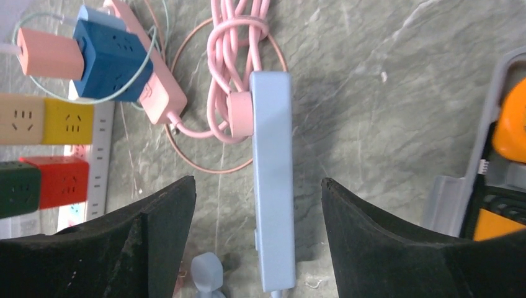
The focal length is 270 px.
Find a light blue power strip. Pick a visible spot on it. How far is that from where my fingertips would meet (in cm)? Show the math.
Where the fingertips would meet: pixel (257, 181), depth ≈ 14.9 cm
Light blue power strip: pixel (271, 84), depth ≈ 18.3 cm
Ahead = object depth - fingertip depth = 18.3 - 14.9 = 3.4 cm
Right of the fingertips ≈ 0.8 cm
Down from the fingertips ≈ -6.2 cm
Total distance = √(ahead² + right² + down²) = √(3.4² + 0.8² + (-6.2)²) = 7.1 cm
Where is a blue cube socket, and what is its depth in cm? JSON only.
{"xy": [112, 49], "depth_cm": 26.5}
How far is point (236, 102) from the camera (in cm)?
18.8
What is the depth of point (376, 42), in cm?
21.3
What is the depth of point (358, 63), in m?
0.22
